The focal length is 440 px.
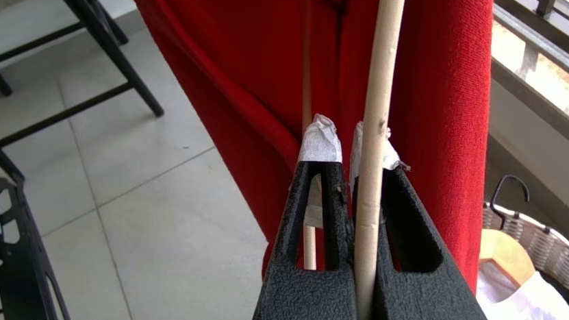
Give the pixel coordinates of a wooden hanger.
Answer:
[504,252]

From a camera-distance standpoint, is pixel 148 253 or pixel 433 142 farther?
pixel 148 253

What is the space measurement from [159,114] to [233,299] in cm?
57.8

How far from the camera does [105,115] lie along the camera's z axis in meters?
1.291

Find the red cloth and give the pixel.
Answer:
(250, 40)

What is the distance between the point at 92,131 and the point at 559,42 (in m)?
1.146

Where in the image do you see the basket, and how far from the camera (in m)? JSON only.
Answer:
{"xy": [565, 266], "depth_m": 0.541}

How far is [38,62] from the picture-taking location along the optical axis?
1.483m

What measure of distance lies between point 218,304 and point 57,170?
60.4 centimetres

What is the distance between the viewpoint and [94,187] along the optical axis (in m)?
1.150

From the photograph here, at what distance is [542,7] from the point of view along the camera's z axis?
744mm

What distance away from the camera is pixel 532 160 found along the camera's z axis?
2.769 ft

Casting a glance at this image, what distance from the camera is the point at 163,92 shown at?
4.268 feet

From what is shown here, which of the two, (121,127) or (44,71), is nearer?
(121,127)

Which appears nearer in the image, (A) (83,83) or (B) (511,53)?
(B) (511,53)

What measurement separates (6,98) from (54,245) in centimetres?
60.8

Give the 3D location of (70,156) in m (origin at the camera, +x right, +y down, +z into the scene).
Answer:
(-0.575, -0.011, 1.225)

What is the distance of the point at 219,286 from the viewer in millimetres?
941

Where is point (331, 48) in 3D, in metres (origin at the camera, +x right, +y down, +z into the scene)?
(0.017, -0.039, 0.155)

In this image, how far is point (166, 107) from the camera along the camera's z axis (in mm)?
1267
